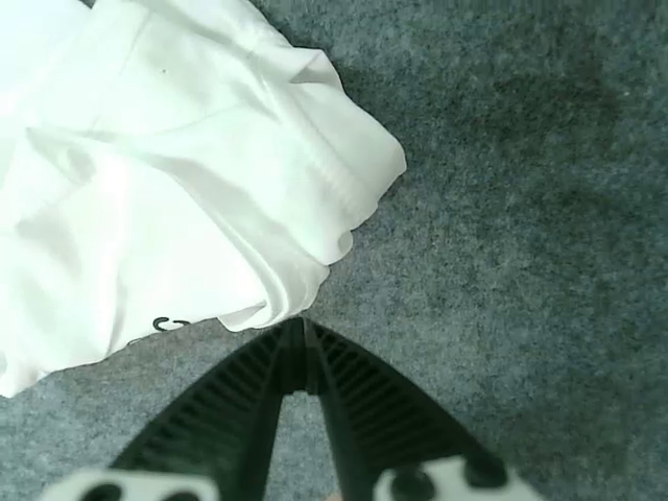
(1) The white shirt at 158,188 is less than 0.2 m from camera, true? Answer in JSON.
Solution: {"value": true}
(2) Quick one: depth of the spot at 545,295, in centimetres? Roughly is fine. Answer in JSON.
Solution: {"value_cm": 21}
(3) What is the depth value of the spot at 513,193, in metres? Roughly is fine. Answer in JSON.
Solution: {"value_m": 0.20}
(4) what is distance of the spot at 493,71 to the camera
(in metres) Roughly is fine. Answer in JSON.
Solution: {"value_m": 0.19}
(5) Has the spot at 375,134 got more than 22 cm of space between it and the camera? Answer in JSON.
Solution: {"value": false}
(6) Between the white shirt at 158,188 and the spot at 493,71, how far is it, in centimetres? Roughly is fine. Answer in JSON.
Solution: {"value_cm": 14}
